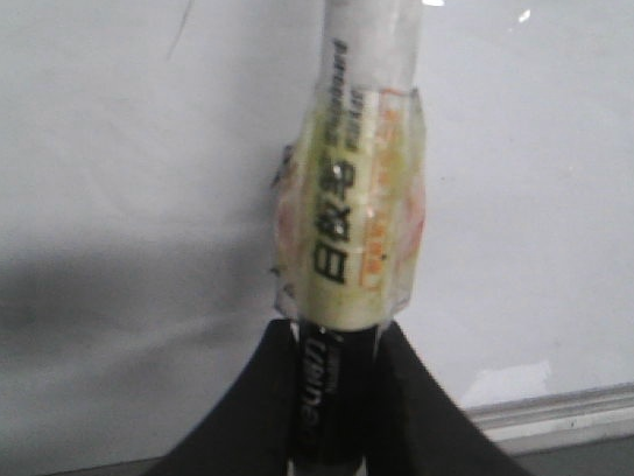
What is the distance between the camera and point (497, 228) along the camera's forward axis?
159mm

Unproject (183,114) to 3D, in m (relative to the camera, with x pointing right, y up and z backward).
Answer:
(-0.031, 0.029, -0.134)

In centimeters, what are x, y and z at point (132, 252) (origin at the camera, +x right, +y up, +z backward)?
(-4.7, -0.4, -14.8)

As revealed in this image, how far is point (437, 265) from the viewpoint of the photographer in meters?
0.16

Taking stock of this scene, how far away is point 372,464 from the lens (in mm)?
104

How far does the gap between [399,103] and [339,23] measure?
0.01 m

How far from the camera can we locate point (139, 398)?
17.0cm

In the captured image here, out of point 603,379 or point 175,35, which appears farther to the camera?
point 603,379

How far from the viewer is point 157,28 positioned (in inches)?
4.90

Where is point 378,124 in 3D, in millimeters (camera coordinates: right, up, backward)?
(9, 17, -83)

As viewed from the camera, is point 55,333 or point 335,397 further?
point 55,333

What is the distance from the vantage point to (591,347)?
0.18m

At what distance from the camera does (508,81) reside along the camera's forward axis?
0.14m

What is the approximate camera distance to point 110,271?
0.493 feet

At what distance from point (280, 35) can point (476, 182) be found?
6.4 cm

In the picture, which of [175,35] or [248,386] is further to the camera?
[175,35]

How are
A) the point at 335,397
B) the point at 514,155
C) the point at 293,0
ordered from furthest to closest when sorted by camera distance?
the point at 514,155 → the point at 293,0 → the point at 335,397

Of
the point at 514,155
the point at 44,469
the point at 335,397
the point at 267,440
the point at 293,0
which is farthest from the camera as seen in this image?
the point at 44,469

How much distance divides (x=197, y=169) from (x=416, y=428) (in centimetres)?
8.6

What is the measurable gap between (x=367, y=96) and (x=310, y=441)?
5.7cm

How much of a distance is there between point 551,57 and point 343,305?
0.09 metres

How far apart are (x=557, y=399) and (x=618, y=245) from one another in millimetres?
56

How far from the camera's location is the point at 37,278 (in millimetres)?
148
